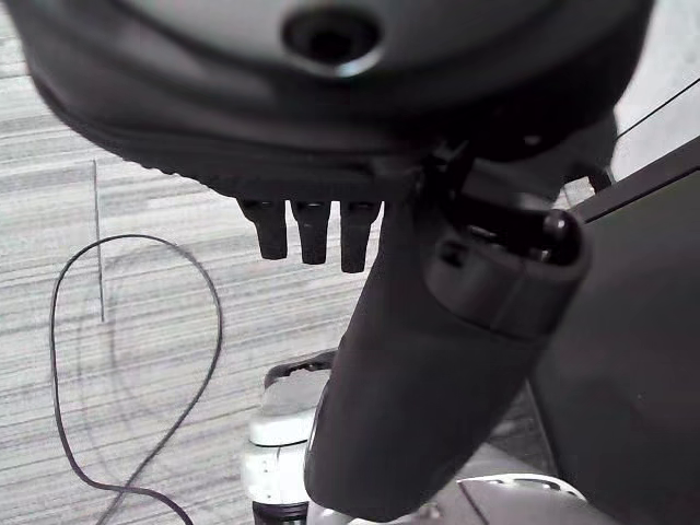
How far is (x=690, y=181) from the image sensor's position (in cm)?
17.3

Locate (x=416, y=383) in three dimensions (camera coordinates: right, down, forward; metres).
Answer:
(0.019, 0.030, 0.090)

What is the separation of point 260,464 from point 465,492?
15.4cm

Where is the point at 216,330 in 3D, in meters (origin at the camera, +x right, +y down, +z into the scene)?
(-0.234, 0.101, 0.579)

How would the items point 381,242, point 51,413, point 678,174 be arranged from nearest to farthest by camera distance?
point 381,242, point 678,174, point 51,413

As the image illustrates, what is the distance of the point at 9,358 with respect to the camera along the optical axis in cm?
53.9

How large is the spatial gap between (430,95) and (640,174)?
228mm

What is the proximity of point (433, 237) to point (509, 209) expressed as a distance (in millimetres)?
16

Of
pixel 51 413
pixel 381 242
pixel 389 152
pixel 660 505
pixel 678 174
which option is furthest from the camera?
pixel 51 413

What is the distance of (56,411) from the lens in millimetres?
527

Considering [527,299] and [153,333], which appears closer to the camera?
[527,299]

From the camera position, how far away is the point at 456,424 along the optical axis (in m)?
0.095

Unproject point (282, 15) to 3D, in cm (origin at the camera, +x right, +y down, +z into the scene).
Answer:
(-0.9, -3.4, 4.3)

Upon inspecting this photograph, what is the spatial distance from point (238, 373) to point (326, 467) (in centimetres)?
46.5

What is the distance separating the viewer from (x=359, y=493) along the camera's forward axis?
0.140 meters

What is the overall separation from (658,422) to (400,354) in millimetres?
251

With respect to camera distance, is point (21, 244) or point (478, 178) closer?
point (478, 178)

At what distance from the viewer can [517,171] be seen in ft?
0.200

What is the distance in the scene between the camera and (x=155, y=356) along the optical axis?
561 millimetres

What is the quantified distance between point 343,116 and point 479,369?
66 mm

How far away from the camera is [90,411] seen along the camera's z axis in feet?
1.744

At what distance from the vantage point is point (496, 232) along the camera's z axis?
6.9 cm

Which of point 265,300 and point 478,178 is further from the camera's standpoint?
point 265,300
